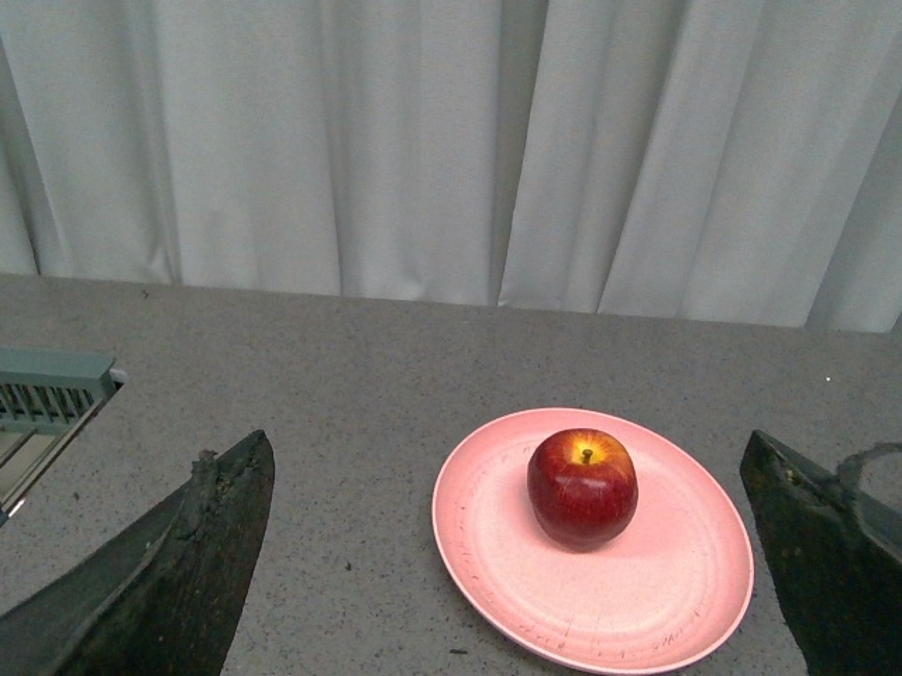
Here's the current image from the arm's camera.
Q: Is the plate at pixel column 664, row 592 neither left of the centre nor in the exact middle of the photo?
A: yes
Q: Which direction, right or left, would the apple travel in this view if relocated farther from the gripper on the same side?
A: right
